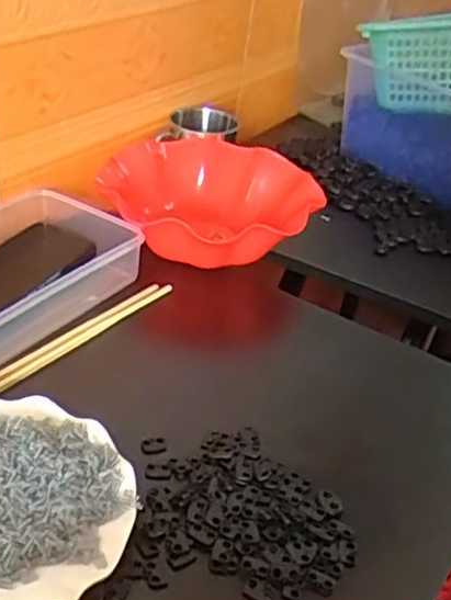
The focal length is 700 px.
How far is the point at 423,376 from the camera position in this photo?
0.60m

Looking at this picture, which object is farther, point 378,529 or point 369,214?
point 369,214

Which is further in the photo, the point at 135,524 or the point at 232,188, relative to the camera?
the point at 232,188

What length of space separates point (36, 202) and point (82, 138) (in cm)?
9.2

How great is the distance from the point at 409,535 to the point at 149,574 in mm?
177

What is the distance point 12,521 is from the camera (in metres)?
0.40

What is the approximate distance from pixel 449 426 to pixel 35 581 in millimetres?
348

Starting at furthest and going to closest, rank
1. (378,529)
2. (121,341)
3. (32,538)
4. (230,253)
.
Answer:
(230,253), (121,341), (378,529), (32,538)

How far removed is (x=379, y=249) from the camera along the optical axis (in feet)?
2.63

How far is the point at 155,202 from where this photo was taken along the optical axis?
0.81m

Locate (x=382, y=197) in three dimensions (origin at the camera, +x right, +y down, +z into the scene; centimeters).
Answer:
(18.8, -12.0, 89.3)

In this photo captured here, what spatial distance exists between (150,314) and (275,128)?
1.707ft

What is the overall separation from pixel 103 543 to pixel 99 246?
0.39 m

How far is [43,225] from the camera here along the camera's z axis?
28.88 inches

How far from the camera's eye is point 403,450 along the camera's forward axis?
537mm

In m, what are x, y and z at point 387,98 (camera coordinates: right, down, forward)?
(0.194, -0.241, 0.908)

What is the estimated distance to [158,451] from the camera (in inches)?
19.38

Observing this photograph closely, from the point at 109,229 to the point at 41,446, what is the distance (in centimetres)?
31.2

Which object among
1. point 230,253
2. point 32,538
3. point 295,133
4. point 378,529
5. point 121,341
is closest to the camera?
point 32,538

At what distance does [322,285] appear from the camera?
2.492ft

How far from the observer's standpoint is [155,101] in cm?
87.5

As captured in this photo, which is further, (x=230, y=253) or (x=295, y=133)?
(x=295, y=133)

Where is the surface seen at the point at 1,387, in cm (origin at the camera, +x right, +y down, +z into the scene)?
(-18.0, 7.0, 54.2)
